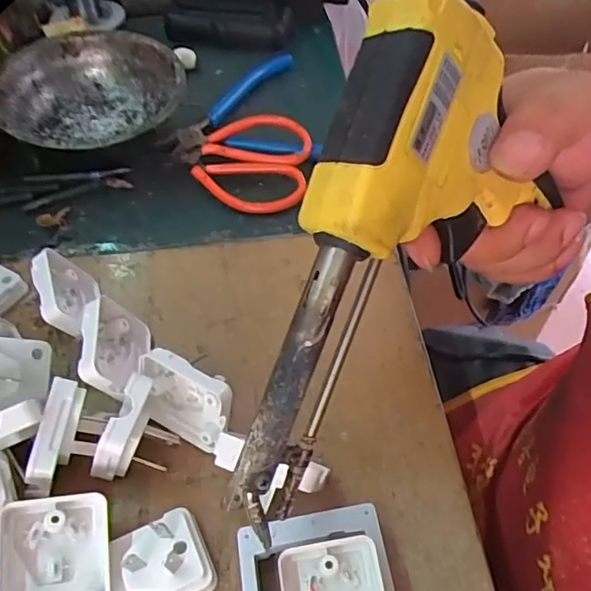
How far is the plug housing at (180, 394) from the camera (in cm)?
26.2
